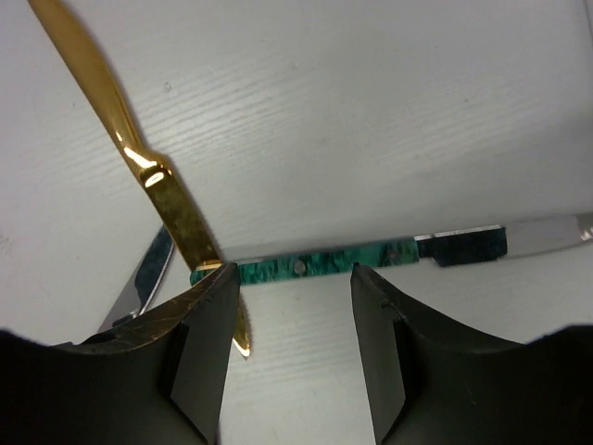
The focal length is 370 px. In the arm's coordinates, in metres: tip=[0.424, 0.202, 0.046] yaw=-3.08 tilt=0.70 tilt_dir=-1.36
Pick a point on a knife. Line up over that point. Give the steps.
Knife: pixel (153, 171)
Going straight down, the gripper lands at: (303, 249)
Gap right in the image: about -0.078 m
Gap up in the image: about 0.041 m
Image right, in the arm's axes = (cos(yaw), sin(yaw)) = (cos(-3.08), sin(-3.08)) = (-0.998, -0.062)
Image up, in the arm's axes = (-sin(yaw), cos(yaw)) = (0.062, -0.998)
Move = gap right * image right + gap up * image up = -0.078 * (-0.998, -0.062) + 0.041 * (0.062, -0.998) = (0.080, -0.036) m
New position = tip + move = (0.424, 0.202) + (0.080, -0.036) = (0.504, 0.166) m
Length of the move = sqrt(0.080^2 + (-0.036)^2) = 0.088 m
Lined up already (within 0.02 m)? 0.088 >= 0.02, so no
